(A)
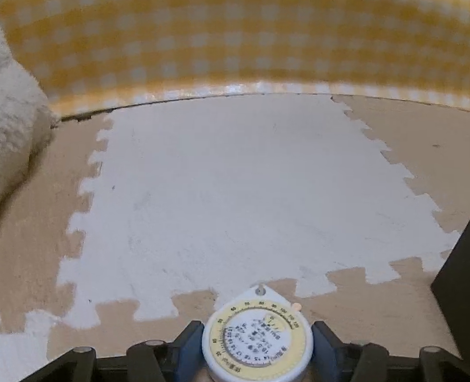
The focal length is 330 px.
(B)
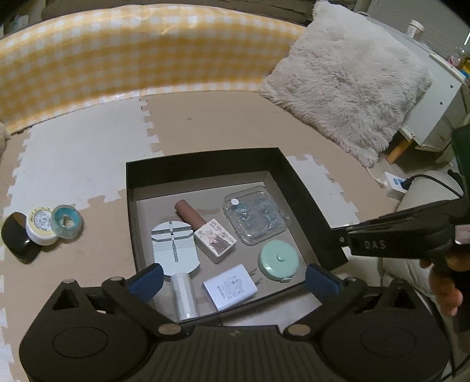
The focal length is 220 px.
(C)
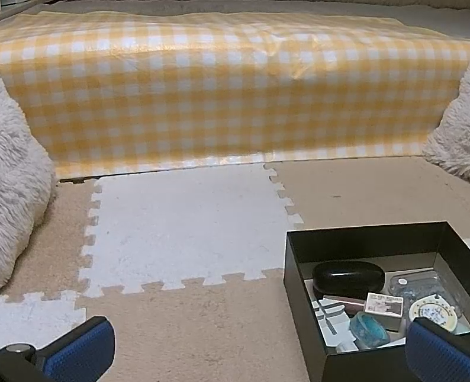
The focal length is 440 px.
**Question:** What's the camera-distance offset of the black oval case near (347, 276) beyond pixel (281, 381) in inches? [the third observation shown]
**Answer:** approximately 2.8 in

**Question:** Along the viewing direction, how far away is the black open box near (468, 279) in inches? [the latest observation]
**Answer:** approximately 17.0 in

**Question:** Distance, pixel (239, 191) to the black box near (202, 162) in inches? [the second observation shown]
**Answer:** approximately 2.9 in

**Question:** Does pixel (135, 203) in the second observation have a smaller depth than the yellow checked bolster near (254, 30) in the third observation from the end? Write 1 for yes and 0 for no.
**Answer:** 1

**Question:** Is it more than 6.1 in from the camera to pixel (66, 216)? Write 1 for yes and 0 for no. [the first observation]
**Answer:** 1

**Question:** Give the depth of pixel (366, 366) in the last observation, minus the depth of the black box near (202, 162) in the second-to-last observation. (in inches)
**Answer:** 2.5 in

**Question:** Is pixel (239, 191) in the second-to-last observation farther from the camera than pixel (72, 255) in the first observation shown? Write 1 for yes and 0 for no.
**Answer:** 1

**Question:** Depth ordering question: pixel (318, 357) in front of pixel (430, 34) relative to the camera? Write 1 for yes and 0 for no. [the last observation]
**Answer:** 1

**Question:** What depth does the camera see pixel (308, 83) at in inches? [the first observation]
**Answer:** approximately 17.0 in

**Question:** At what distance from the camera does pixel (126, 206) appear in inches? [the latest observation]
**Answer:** approximately 25.6 in

